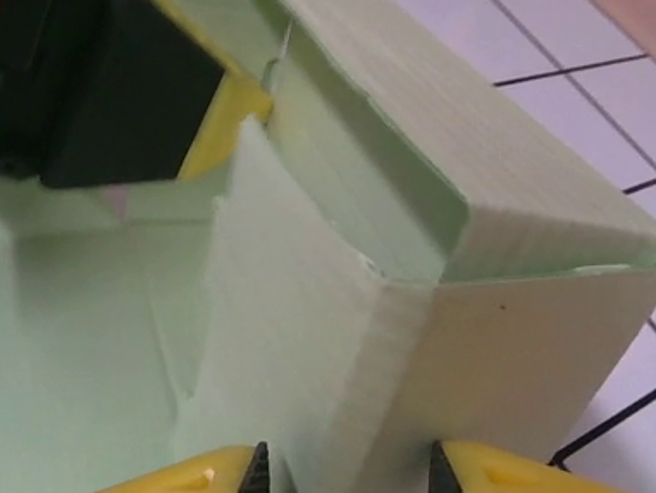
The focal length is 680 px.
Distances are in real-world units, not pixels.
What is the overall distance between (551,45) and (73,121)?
0.393 meters

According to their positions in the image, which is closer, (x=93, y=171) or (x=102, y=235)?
(x=93, y=171)

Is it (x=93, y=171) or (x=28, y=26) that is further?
(x=93, y=171)

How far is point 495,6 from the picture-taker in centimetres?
48.7

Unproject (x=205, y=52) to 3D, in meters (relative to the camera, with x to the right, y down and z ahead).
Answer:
(-0.032, -0.050, 0.175)

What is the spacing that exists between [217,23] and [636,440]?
24.3 cm

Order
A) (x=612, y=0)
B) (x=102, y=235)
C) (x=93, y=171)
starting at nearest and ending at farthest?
(x=93, y=171)
(x=102, y=235)
(x=612, y=0)

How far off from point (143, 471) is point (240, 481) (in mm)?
142

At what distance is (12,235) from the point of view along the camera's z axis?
253 mm

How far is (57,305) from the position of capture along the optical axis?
0.239 meters

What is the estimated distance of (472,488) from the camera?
7.5 cm

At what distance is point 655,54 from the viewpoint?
51.7cm

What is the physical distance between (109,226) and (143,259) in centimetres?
2.0

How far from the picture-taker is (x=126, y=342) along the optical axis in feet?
0.762

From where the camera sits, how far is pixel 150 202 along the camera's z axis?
274 mm

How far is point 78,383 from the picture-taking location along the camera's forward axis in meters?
0.221

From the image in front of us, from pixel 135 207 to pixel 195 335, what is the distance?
0.064m

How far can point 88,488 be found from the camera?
0.203 metres

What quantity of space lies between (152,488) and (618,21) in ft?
1.861

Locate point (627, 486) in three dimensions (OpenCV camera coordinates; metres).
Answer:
(0.123, 0.098, 0.278)

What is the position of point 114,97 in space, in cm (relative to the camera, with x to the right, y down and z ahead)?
(-5.4, -3.8, 17.2)

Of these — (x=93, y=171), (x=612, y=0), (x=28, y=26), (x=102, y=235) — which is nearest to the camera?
(x=28, y=26)
